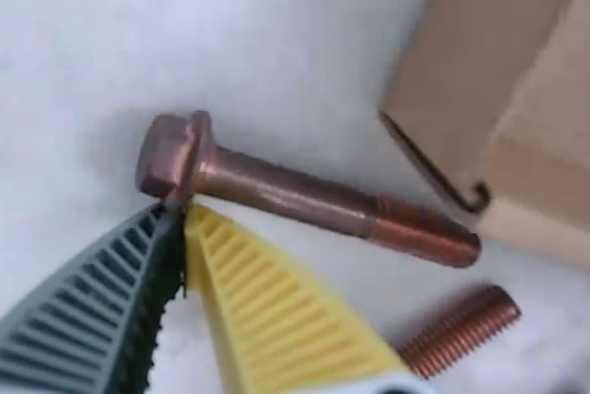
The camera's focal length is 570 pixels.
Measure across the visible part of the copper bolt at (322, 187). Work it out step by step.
True size: about 6.6 cm
Edges: (143, 149), (435, 211)
Size in pixels = sqrt((435 - 143)^2 + (211 - 149)^2) = 299 px
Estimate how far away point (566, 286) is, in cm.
13.7
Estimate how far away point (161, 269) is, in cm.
10.8
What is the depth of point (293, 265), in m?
0.105
